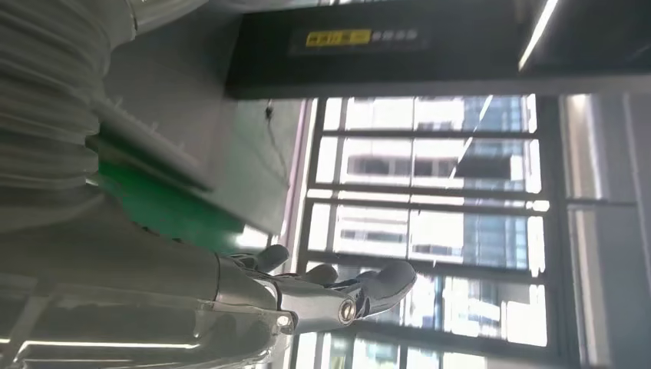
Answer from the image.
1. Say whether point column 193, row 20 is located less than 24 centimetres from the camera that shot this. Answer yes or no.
no
